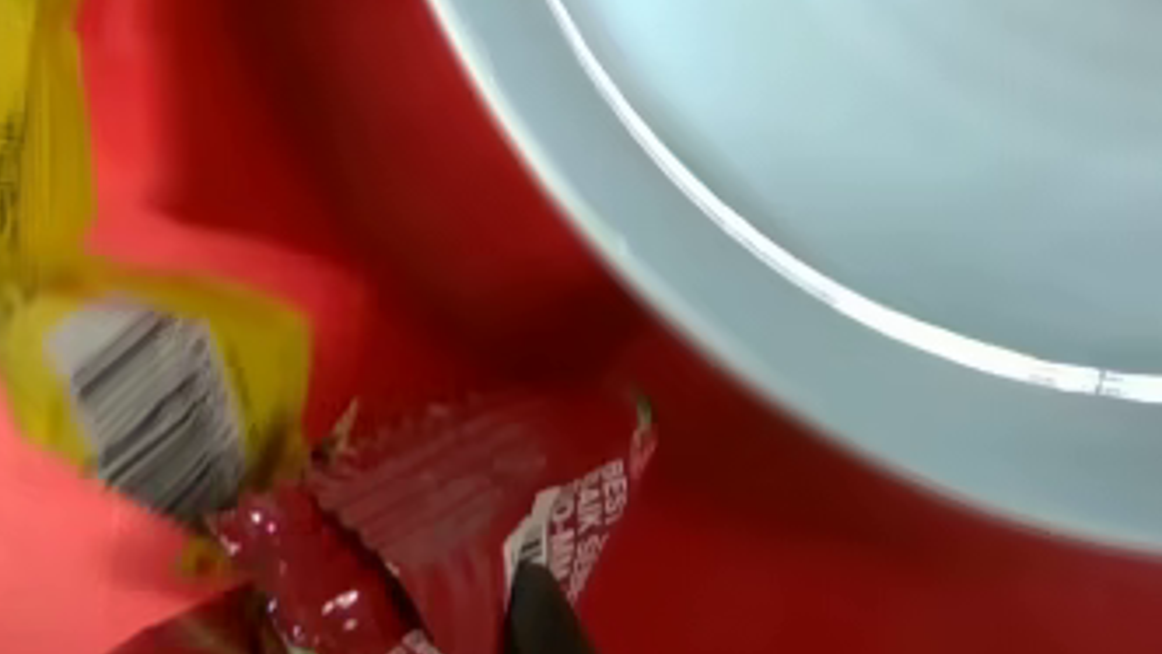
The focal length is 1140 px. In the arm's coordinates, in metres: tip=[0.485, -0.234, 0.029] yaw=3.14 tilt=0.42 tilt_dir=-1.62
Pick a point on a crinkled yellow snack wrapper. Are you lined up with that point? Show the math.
Crinkled yellow snack wrapper: pixel (152, 365)
Spot straight below the gripper: (478, 503)
Gap right in the image ≈ -0.026 m
Gap up in the image ≈ 0.023 m
Image right, in the arm's axes = (cos(yaw), sin(yaw)) = (cos(3.14), sin(3.14)) = (-1.000, 0.002)
Image up, in the arm's axes = (-sin(yaw), cos(yaw)) = (-0.002, -1.000)
Move = gap right × image right + gap up × image up = -0.026 × (-1.000, 0.002) + 0.023 × (-0.002, -1.000) = (0.026, -0.023) m
New position = tip + move = (0.485, -0.234) + (0.026, -0.023) = (0.511, -0.257) m
Distance to move = √(0.026² + (-0.023)²) = 0.035 m
Lined up (within 0.02 m)? 0.035 ≥ 0.02, so no
